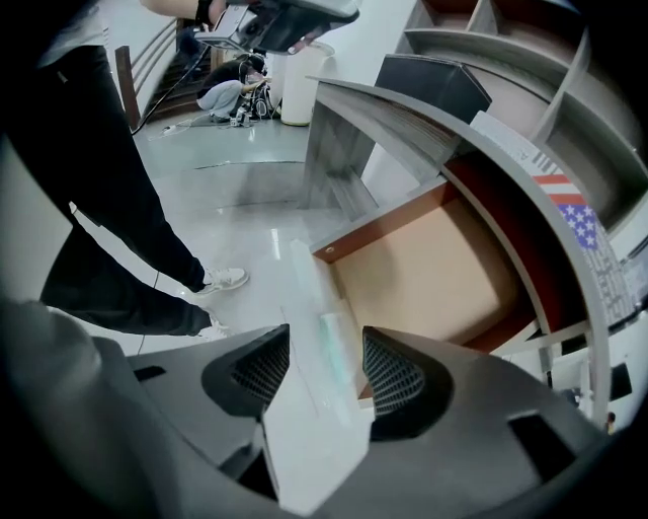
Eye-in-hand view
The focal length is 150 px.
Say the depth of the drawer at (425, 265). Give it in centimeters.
17.9 centimeters, roughly.
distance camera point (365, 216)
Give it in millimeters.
That's 173 millimeters.
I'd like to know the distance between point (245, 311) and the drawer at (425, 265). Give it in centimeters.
My estimate is 63.9 centimeters.
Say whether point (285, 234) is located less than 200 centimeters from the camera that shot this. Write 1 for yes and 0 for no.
1
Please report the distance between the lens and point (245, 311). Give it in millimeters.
Somewhere near 560 millimeters.
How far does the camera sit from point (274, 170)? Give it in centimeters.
About 74.3 centimeters.
